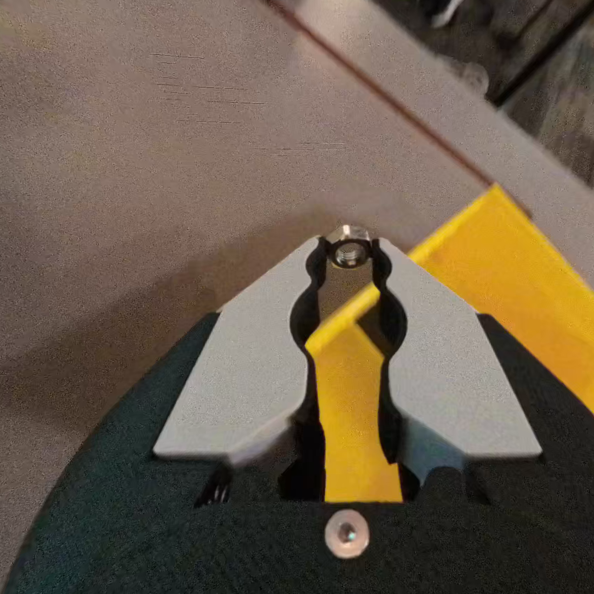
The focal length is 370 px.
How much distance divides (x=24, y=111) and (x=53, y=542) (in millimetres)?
360

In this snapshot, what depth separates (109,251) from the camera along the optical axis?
29.9 centimetres

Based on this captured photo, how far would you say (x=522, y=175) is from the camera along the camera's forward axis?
0.496 meters

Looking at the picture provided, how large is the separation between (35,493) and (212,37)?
1.412 feet

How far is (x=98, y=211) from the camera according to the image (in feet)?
1.007

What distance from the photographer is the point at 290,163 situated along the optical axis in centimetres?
37.8

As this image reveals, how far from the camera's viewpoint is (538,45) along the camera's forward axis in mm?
2215

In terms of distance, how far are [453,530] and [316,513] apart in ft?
0.062

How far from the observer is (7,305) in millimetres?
270

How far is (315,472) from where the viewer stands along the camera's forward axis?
27.9 centimetres

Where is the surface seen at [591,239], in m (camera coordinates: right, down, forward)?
(0.443, -0.086, 0.493)

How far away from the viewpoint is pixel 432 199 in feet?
1.384

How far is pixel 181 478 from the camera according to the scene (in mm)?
66

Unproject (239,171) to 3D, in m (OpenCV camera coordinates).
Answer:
(-0.049, -0.121, 0.357)

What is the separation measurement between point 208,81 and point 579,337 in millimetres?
439

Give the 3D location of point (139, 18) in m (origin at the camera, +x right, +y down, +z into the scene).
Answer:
(-0.153, -0.283, 0.387)
